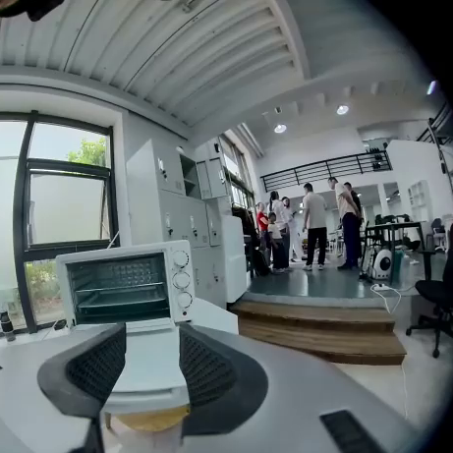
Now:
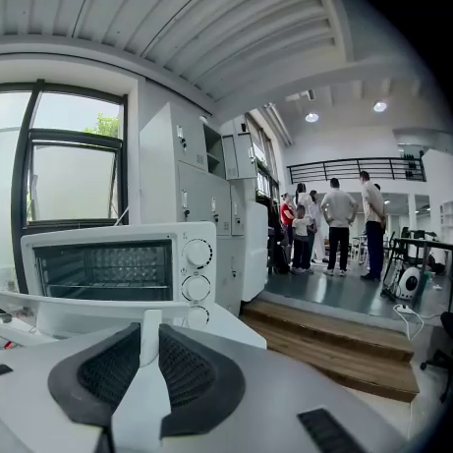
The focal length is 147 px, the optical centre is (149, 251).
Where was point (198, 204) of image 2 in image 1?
[179, 224]
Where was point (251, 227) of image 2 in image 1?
[227, 237]
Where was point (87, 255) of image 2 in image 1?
[96, 269]
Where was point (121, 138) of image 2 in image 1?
[109, 166]
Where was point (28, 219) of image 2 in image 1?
[29, 242]
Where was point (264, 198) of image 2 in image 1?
[240, 210]
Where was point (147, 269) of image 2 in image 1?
[145, 278]
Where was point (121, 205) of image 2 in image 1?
[112, 228]
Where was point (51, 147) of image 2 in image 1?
[47, 176]
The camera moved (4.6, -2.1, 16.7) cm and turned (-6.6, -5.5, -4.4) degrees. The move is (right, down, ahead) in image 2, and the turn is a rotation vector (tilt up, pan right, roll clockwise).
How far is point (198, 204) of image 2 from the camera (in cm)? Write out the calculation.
Same point in image 1: (179, 224)
Lens distortion: small
With the camera's turn undone = (179, 224) rotated by (6.6, 5.5, 4.4) degrees = (198, 208)
Shift in y = 208 - 204 = 4 px, too small to triangulate
Estimated depth ≈ 87.6 cm
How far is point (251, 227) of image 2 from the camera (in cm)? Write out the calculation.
Same point in image 1: (227, 237)
Lens distortion: too large to triangulate
Estimated depth ≈ 124.2 cm
